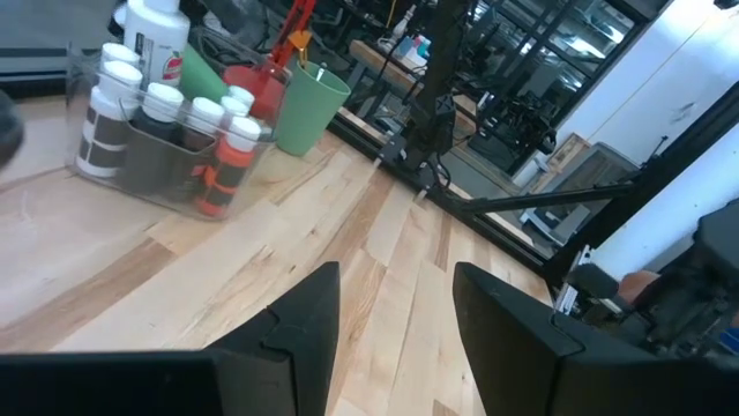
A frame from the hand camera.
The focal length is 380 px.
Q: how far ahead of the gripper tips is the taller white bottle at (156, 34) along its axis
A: Roughly 253 millimeters.
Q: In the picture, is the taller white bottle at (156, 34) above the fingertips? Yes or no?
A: Yes.
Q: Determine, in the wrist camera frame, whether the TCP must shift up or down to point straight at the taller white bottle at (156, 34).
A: Up.
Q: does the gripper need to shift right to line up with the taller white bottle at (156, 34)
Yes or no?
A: No.
